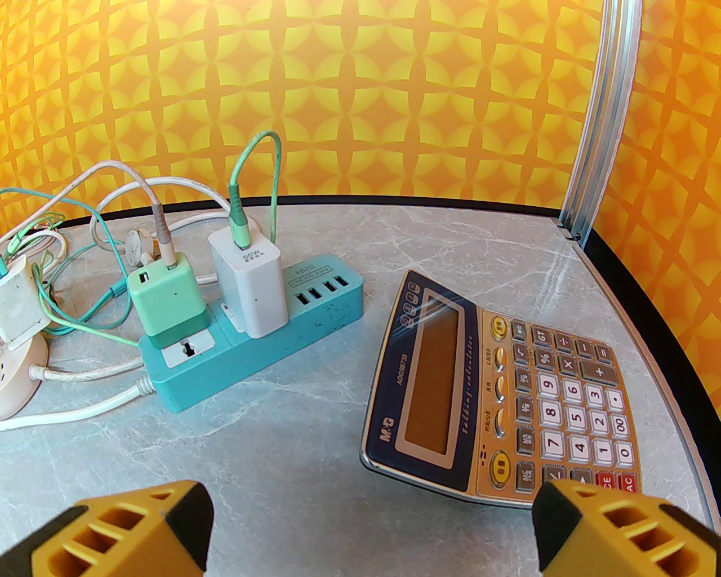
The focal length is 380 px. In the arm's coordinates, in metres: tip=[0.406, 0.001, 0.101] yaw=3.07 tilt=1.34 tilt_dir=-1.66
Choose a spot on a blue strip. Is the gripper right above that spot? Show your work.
Blue strip: pixel (315, 323)
Going straight down, the gripper lands at: (357, 562)
Offset right in the image: about -0.030 m
Offset up in the image: about 0.146 m
Image right, in the arm's axes = (cos(yaw), sin(yaw)) = (cos(3.07), sin(3.07)) = (-0.997, 0.072)
Image up, in the arm's axes = (-sin(yaw), cos(yaw)) = (-0.072, -0.997)
Move = offset right * image right + offset up * image up = -0.030 * (-0.997, 0.072) + 0.146 * (-0.072, -0.997) = (0.019, -0.148) m
Target = tip + move = (0.406, 0.001) + (0.019, -0.148) = (0.425, -0.147) m
Length of the move = sqrt(0.019^2 + (-0.148)^2) = 0.149 m
Lined up (within 0.02 m)? 0.149 >= 0.02, so no
